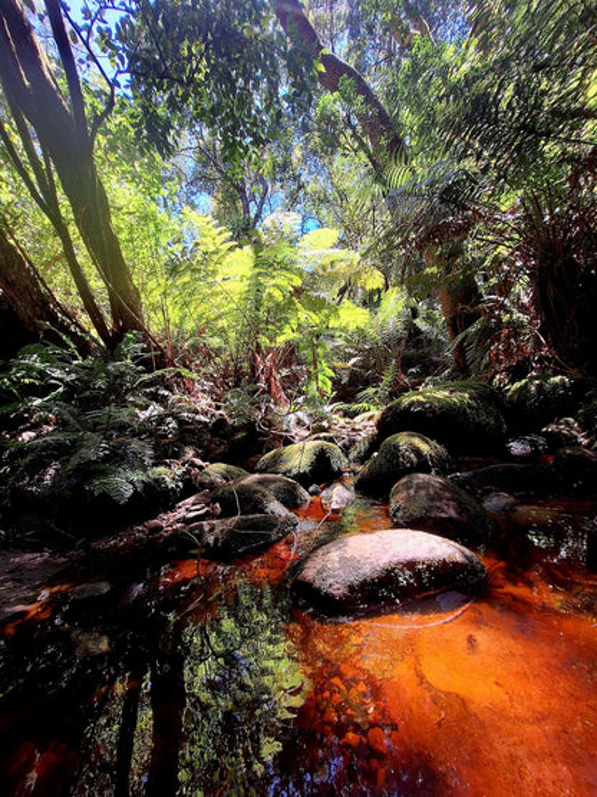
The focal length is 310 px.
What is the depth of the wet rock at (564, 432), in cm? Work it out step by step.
Edge pixels: (541, 436), (582, 430)
Real size ≈ 36.6 cm
Size in pixels = √((582 - 541)² + (436 - 430)²) = 41 px
Depth = focal length · real size / size in pixels = 310 · 36.6 / 41 = 276.7 cm
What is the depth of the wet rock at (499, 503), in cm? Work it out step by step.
Edge pixels: (482, 503), (517, 503)
Real size ≈ 21.7 cm
Size in pixels = 517 - 482 = 35 px
Depth = focal length · real size / size in pixels = 310 · 21.7 / 35 = 192.2 cm
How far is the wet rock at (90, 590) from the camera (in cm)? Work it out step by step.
Edge pixels: (70, 594), (111, 586)
Real size ≈ 20.1 cm
Size in pixels = √((111 - 70)² + (594 - 586)²) = 42 px
Depth = focal length · real size / size in pixels = 310 · 20.1 / 42 = 148.4 cm
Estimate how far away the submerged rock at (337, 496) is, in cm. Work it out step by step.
Edge pixels: (319, 497), (355, 497)
Real size ≈ 27.9 cm
Size in pixels = 355 - 319 = 36 px
Depth = focal length · real size / size in pixels = 310 · 27.9 / 36 = 240.2 cm
